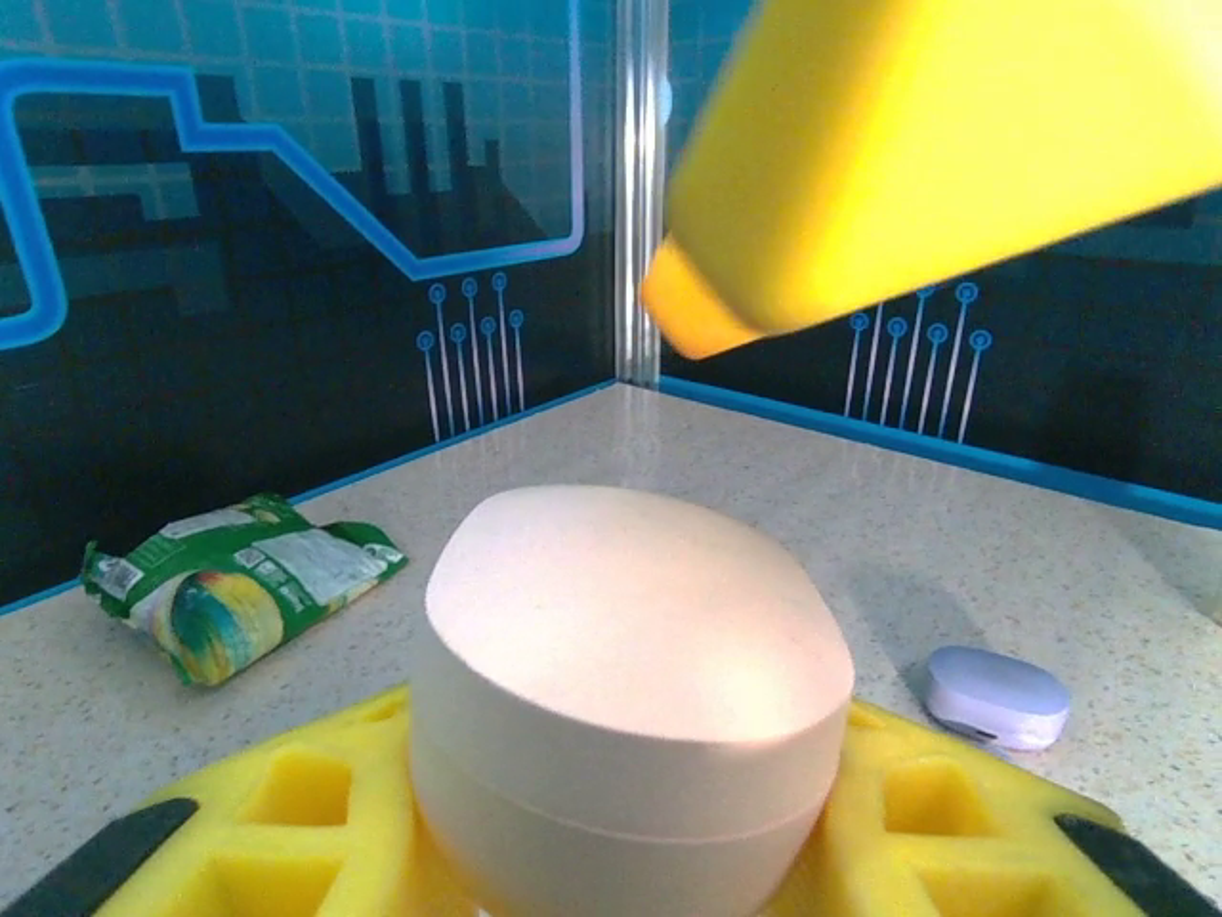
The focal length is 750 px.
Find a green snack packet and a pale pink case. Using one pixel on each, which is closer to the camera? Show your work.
Green snack packet: at (239, 583), depth: about 39.5 cm
Pale pink case: at (629, 650), depth: about 5.7 cm
Depths: 5.7 < 39.5
Closer to the camera: pale pink case
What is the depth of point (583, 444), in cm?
66.1
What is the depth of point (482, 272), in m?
0.691
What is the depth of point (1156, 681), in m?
0.369
